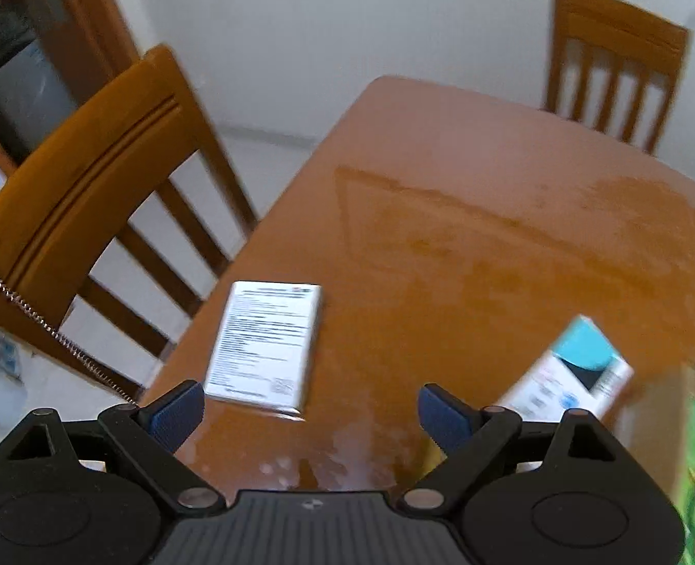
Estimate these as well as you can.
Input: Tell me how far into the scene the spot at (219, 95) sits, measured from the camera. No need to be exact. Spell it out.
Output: One thousand five hundred twelve millimetres.
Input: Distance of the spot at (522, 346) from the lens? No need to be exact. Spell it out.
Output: Two hundred seventy-seven millimetres.
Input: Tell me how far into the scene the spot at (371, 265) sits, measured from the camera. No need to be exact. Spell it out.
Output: Three hundred twenty-eight millimetres.
